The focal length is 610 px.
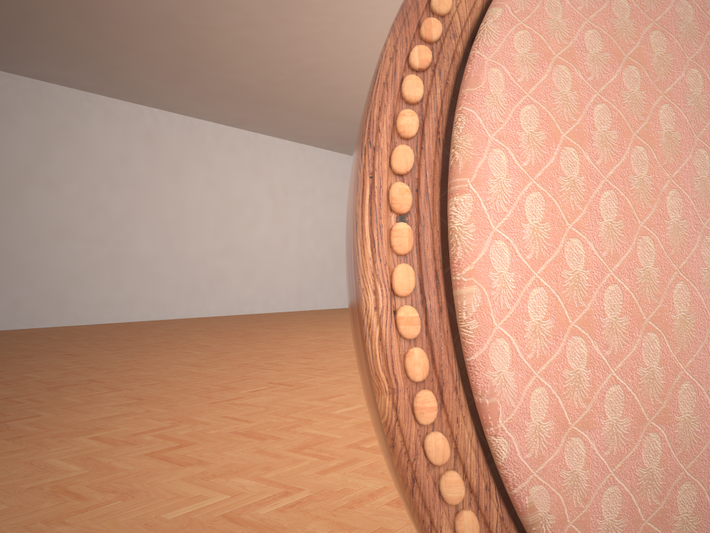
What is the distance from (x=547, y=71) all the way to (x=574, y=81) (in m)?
0.01

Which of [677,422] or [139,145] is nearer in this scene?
[677,422]

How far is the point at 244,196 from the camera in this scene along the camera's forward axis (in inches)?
525

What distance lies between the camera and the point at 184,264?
12098mm

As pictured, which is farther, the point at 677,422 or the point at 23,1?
the point at 23,1

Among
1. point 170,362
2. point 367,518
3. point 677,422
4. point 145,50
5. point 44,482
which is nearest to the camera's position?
point 677,422

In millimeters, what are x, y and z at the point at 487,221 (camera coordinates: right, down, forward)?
(44, -17, 206)

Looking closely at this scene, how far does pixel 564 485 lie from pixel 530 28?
16 cm

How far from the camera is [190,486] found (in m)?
2.17

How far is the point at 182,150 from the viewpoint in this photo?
39.7ft

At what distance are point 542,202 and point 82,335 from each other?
9074 millimetres

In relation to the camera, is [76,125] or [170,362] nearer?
[170,362]

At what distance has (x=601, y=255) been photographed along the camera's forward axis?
0.21 meters

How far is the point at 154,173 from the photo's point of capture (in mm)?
11595

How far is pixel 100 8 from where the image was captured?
24.2 ft

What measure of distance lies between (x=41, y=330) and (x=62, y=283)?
112 cm

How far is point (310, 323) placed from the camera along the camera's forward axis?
405 inches

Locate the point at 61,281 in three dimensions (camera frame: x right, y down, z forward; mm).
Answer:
(-4868, 123, 10193)

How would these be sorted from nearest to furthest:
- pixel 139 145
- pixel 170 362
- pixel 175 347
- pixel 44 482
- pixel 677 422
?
pixel 677 422 → pixel 44 482 → pixel 170 362 → pixel 175 347 → pixel 139 145

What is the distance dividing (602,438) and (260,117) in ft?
41.7

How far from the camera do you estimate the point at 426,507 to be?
0.67 feet

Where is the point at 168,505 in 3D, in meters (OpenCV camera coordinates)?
(-0.60, 0.75, 1.99)

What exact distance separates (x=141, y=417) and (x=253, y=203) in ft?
34.6
